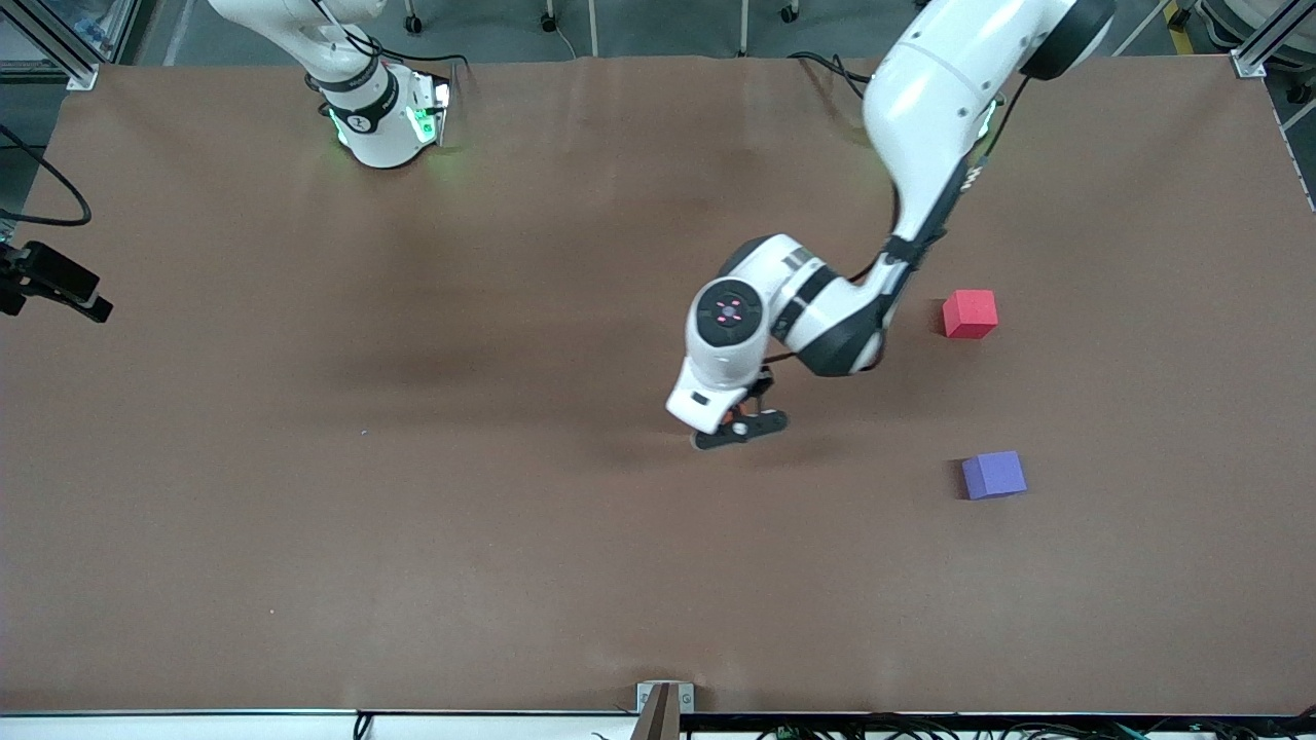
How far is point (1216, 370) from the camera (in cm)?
112.8
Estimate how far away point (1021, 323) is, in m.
1.162
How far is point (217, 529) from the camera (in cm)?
105.7
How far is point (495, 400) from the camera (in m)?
1.132
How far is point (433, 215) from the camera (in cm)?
125.6
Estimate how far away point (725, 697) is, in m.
0.954
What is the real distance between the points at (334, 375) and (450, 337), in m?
0.203
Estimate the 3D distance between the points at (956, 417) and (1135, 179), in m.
0.613
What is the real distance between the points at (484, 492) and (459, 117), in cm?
75.0
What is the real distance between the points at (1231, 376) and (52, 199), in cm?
211.7
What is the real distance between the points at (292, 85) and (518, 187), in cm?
53.6
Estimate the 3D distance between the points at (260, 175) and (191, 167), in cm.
13.7
